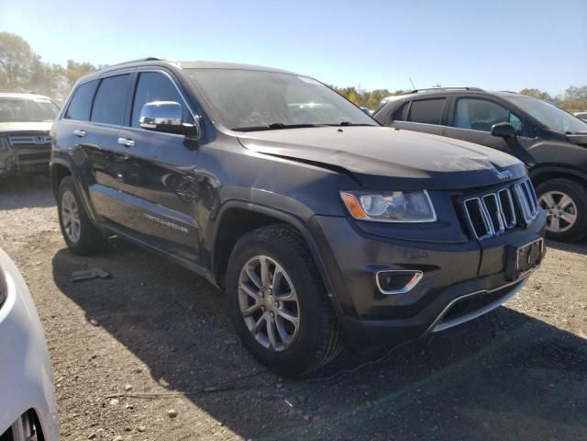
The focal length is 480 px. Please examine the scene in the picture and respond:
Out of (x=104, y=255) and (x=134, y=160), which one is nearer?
(x=134, y=160)

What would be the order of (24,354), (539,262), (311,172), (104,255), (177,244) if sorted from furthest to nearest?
1. (104,255)
2. (177,244)
3. (539,262)
4. (311,172)
5. (24,354)

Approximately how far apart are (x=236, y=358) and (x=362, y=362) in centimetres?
77

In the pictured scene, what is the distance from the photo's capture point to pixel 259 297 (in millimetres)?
2736

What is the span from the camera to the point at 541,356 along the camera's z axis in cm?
297

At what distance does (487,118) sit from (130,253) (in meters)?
4.70

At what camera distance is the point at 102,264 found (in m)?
4.70

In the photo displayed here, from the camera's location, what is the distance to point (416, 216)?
2.27m

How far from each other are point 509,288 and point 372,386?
943 millimetres

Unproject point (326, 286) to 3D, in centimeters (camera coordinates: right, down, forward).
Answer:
(16, 32, 233)

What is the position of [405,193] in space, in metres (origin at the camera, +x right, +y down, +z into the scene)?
(0.54, -0.13, 2.29)

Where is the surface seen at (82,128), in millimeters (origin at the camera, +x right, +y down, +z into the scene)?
(-1997, -871, 4527)

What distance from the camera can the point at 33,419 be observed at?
1443 millimetres

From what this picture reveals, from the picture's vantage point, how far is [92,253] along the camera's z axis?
4902 mm

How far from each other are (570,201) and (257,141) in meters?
4.29

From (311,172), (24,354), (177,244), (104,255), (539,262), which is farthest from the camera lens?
(104,255)

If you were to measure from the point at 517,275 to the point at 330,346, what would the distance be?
3.49 feet

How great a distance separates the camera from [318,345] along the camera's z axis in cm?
244

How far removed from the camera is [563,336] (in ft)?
10.6

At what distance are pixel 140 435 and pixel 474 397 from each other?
1.72m

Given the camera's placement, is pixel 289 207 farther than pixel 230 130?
No

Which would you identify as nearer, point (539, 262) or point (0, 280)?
point (0, 280)

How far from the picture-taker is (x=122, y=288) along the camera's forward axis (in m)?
4.06
